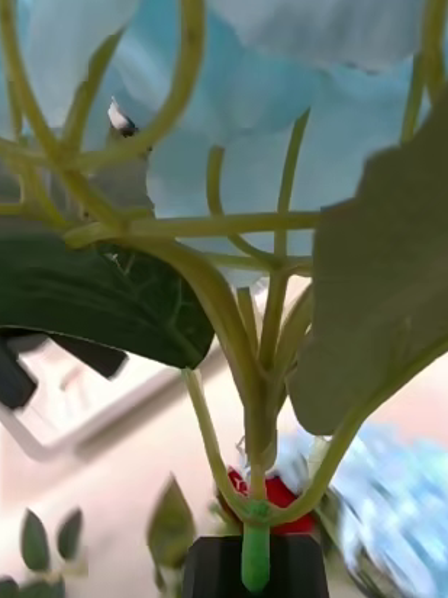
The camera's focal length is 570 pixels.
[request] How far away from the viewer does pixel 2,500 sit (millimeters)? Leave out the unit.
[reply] 674
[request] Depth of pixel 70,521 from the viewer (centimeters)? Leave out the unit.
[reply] 57.0
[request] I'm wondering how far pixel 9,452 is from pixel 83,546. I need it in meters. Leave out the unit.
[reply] 0.259
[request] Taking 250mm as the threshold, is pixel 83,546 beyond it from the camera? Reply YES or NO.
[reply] YES.
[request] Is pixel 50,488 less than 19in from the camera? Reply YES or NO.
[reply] NO.
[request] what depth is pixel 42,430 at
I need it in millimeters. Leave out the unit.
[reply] 673
